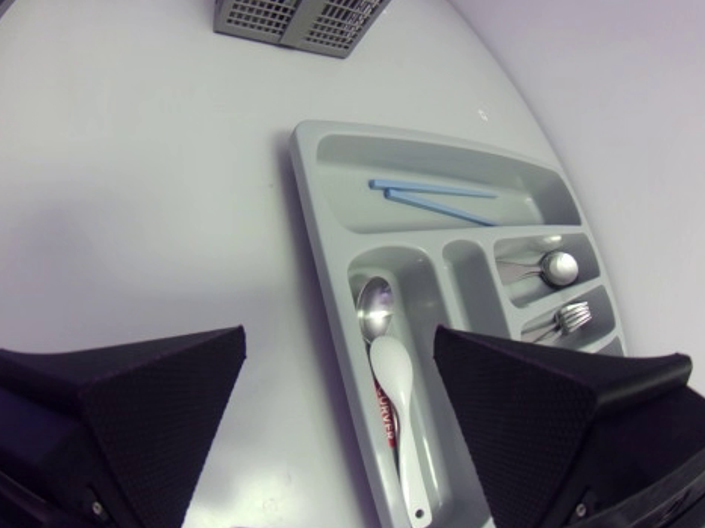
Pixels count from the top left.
Operator: How much distance separates the camera from the spot at pixel [480, 177]?
A: 62.9 centimetres
B: 122.5 centimetres
C: 32.3 centimetres
Robot: C
Operator: depth of the spot at pixel [85, 217]
A: 6.5 centimetres
B: 3.0 centimetres
C: 30.8 centimetres
D: 14.2 centimetres
Robot: D
Operator: I want to know how far the spot at pixel [255, 251] is from the camera.
A: 19.0 centimetres
B: 10.2 centimetres
Robot: A
Operator: How far does the spot at pixel [103, 59] lie from the point of view of this shot?
A: 10.5 centimetres
B: 27.9 centimetres
C: 45.6 centimetres
D: 17.1 centimetres
Robot: D
Operator: Tell me the distance between the camera and the spot at pixel [201, 278].
A: 16.8 centimetres
B: 7.1 centimetres
C: 10.9 centimetres
Robot: A
Operator: Hey, which is nearer the camera, the spot at pixel [565, 133] or the spot at pixel [286, 343]?
A: the spot at pixel [565, 133]
B: the spot at pixel [286, 343]
Robot: B
